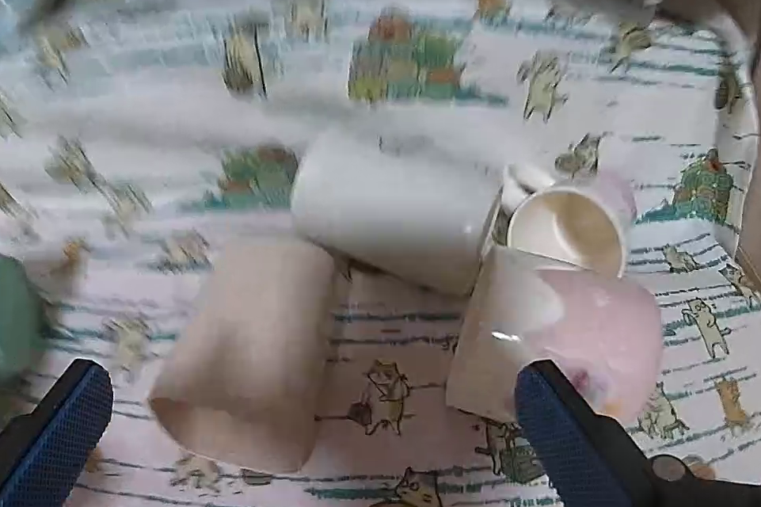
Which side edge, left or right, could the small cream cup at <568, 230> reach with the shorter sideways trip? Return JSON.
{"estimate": "right"}
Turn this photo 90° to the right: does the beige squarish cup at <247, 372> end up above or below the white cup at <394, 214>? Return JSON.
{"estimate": "above"}
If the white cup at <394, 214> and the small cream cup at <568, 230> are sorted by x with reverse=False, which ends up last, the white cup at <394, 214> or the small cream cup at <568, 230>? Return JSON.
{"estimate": "the small cream cup"}
